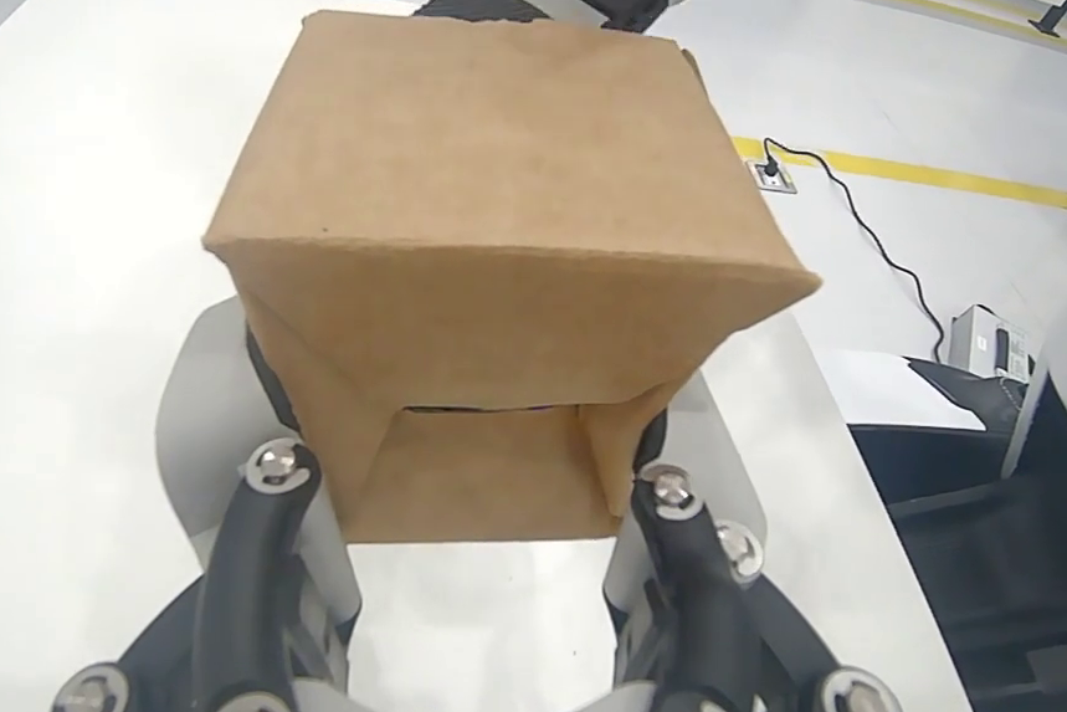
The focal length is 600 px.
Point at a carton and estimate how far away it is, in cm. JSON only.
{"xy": [487, 226], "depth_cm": 7.4}
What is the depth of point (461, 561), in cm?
26.1
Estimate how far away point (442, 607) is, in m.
0.25
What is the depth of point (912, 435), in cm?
67.4
